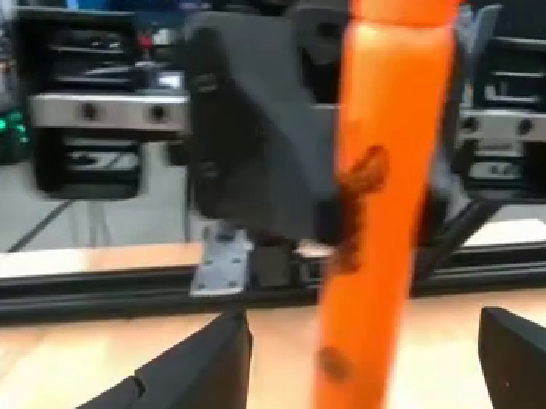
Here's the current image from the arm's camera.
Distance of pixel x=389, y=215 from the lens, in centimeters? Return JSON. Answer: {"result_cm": 9.3}
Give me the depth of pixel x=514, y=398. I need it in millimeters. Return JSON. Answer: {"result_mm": 85}
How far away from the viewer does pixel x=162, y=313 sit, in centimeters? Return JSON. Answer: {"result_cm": 50.6}
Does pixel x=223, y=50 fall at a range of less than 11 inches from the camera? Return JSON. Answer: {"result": true}
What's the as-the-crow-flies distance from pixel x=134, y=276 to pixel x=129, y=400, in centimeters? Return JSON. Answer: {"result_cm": 50.3}
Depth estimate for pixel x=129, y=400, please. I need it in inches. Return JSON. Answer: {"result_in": 2.6}
